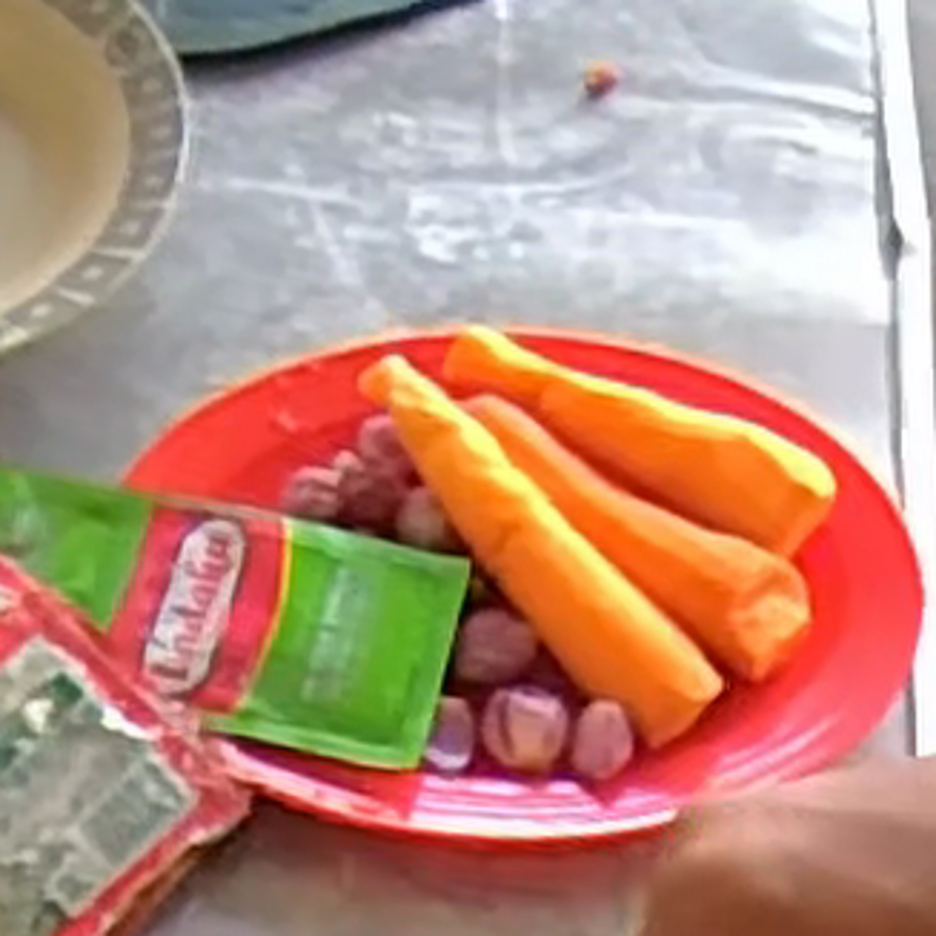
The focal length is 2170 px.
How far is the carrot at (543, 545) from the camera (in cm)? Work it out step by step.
Opposite edges: (359, 384), (694, 727)
Actual size ≈ 13.6 cm
Apparent size = √((694 − 359)² + (727 − 384)²) = 479 px
Distance from the camera = focal length × actual size ÷ apparent size = 2170 × 13.6 ÷ 479 = 61.6 cm
